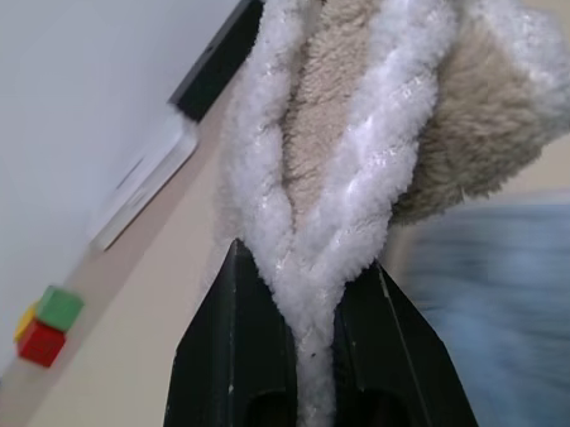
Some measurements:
**In this picture, how far from the camera is the spot at 353,171?
(A) 0.07 meters
(B) 0.13 meters
(C) 0.24 meters**
A

**Can you tell how far the spot at 333,348 is from the camera?
(A) 0.07 meters
(B) 0.30 meters
(C) 0.14 meters**
A

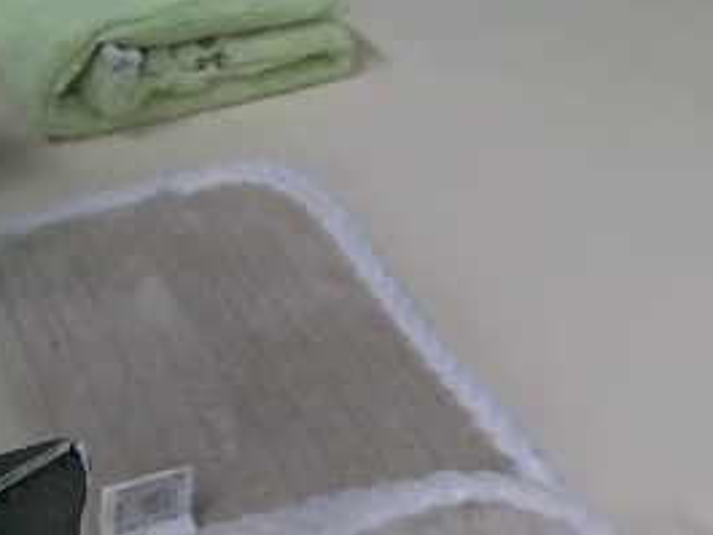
**In this picture, how far from the camera is the white label at 143,506?
(A) 0.27 meters
(B) 0.09 meters
(C) 0.16 meters
(D) 0.45 meters**
A

**Can you tell how far the pale green towel at 162,9 is from the camera?
(A) 0.29 meters
(B) 0.45 meters**
B

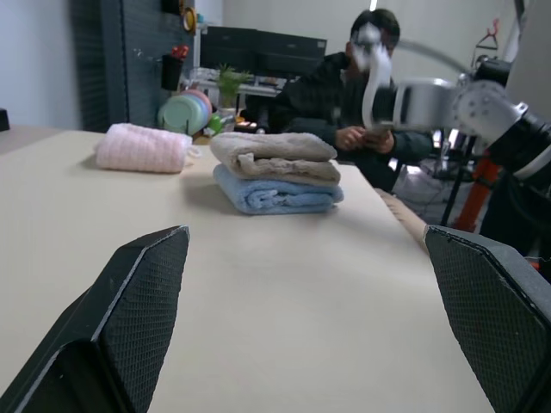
**In this picture, how far from the camera is the spot at 471,326?
(A) 0.53 meters
(B) 0.15 meters
(C) 0.28 meters
(D) 0.08 meters**
D

**Can you tell how far the towel at 275,155 is from the camera?
(A) 0.26 meters
(B) 0.45 meters**
B

